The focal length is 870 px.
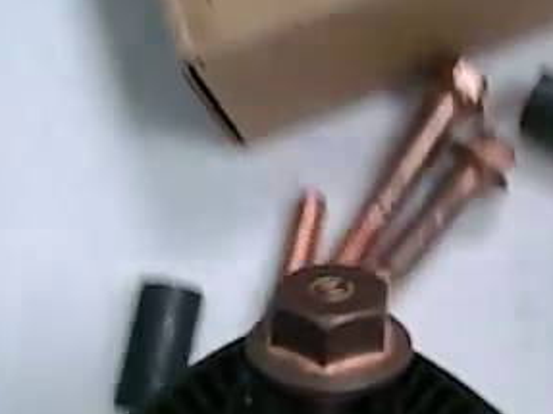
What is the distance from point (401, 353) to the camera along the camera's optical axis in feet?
0.395

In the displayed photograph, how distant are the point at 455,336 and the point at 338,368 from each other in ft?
0.391

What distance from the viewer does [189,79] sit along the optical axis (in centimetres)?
22.1

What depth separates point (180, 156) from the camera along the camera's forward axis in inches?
10.60

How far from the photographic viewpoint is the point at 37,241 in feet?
0.890

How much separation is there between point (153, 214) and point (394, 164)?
75 millimetres

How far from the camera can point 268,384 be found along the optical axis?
11.9cm

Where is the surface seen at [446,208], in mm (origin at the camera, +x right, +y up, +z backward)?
(45, 0, -229)

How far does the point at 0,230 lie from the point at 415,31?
140mm

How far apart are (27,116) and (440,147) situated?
13.5cm

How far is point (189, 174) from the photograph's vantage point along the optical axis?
0.874 ft

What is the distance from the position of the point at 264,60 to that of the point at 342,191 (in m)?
0.050

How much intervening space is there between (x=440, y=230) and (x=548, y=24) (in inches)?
2.67

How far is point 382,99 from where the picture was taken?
0.834 ft

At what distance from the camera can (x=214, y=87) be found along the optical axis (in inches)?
8.88

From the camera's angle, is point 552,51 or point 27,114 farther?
point 27,114

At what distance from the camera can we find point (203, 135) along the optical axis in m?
0.270

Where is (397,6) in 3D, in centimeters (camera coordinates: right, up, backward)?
(3.0, 4.9, -21.3)

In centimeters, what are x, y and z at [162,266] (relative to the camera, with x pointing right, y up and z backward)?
(-3.3, -1.8, -25.8)
